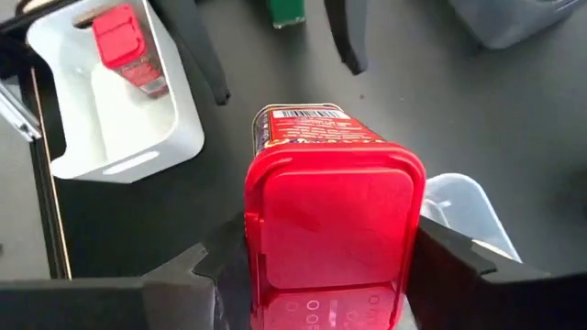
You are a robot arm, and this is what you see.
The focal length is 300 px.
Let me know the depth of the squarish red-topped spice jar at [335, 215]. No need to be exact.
Estimated at 8 cm.

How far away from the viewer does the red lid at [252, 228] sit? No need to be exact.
That's 8 cm.

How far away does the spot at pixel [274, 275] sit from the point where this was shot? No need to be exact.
It's about 8 cm away.

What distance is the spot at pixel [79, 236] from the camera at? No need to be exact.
About 35 cm.

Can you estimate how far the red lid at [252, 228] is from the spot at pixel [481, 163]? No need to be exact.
About 32 cm, straight-line.

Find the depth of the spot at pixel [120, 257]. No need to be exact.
I'd estimate 34 cm.

